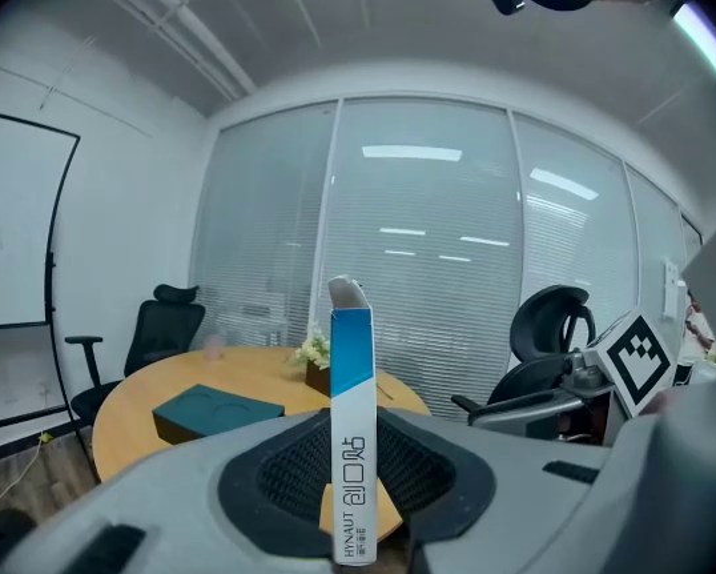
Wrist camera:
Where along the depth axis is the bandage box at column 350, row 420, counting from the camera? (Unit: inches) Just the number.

3.4

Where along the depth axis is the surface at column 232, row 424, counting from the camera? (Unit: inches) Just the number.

11.1

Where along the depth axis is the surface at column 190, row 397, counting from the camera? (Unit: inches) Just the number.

12.5

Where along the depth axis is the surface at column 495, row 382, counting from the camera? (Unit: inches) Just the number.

34.5

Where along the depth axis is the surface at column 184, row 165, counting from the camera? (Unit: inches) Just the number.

45.9

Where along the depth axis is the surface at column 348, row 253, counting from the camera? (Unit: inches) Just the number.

41.8

